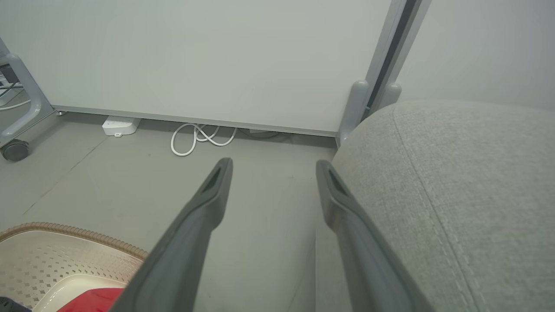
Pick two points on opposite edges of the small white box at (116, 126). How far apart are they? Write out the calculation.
Real size ≈ 10.3 cm
Edge pixels: (102, 126), (136, 128)
Size in pixels = √((136 - 102)² + (128 - 126)²) = 34 px
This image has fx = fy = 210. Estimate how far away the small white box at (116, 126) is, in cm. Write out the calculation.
Distance = focal length · real size / size in pixels = 210 · 10.3 / 34 = 63.6 cm
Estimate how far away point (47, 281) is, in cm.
33.8
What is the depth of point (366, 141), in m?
0.234
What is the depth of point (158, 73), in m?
0.548
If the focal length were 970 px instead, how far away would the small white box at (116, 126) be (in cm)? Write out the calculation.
Distance = focal length · real size / size in pixels = 970 · 10.3 / 34 = 293.9 cm
